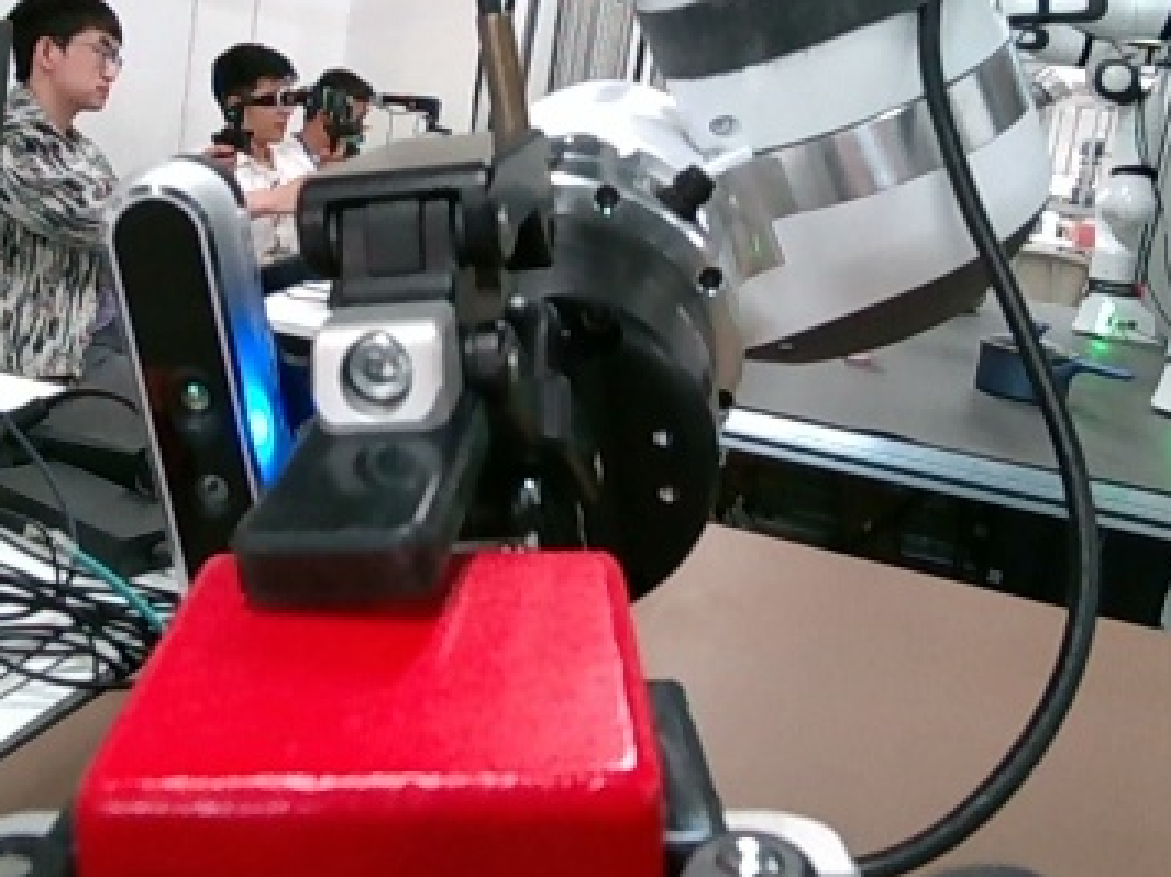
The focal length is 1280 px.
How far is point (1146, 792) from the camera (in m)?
0.86
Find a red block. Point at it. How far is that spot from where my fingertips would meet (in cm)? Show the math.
Where the fingertips would meet: pixel (408, 748), depth ≈ 16.4 cm
Red block: pixel (364, 825), depth ≈ 10.4 cm
Ahead = object depth - fingertip depth = 10.4 - 16.4 = -6.0 cm
Right of the fingertips ≈ 0.0 cm
Down from the fingertips ≈ -1.6 cm
Straight-line distance = √(ahead² + right² + down²) = √((-6.0)² + 0.0² + (-1.6)²) = 6.2 cm
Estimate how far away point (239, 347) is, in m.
0.26
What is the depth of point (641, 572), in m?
0.28
